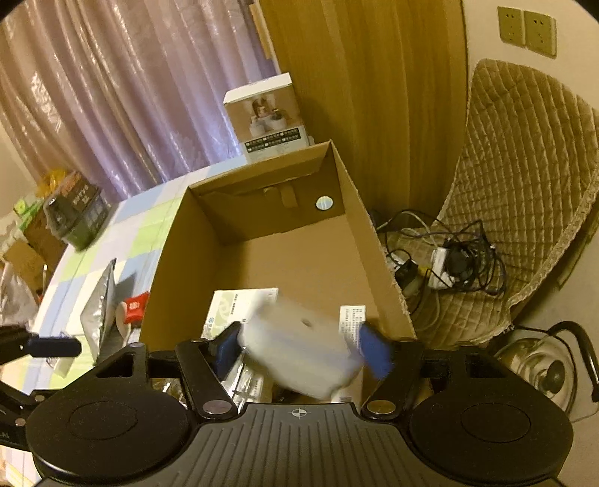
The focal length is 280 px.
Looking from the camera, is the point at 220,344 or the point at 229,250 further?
the point at 229,250

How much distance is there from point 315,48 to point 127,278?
601 mm

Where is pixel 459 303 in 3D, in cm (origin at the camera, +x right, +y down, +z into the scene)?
(39.0, 10.5, 59.5)

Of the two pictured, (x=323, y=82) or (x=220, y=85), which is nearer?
(x=323, y=82)

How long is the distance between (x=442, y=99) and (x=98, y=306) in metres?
0.87

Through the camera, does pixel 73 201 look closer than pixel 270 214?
No

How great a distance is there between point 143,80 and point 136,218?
97.9 centimetres

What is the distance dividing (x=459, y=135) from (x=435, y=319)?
0.52 metres

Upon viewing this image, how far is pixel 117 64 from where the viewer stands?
91.9 centimetres

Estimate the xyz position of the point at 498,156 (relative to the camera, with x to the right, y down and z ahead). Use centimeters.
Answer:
(43.6, -22.6, 46.5)

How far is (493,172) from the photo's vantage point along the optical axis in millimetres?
498

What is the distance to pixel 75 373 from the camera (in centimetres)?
34.2

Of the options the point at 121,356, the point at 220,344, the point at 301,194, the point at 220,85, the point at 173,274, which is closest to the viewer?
the point at 121,356

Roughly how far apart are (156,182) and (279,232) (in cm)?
134.5

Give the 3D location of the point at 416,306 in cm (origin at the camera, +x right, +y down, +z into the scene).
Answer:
(29.2, 11.4, 64.0)

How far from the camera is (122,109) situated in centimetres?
109.1

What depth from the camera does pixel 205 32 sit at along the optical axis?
92.7 centimetres

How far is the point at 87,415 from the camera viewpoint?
0.04 meters

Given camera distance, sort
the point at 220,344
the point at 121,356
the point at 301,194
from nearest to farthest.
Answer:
the point at 121,356 → the point at 220,344 → the point at 301,194

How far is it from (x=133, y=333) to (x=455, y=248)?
0.72m

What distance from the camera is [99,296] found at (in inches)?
14.61

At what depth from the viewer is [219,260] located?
39.8 centimetres

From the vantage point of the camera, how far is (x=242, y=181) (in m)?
0.35
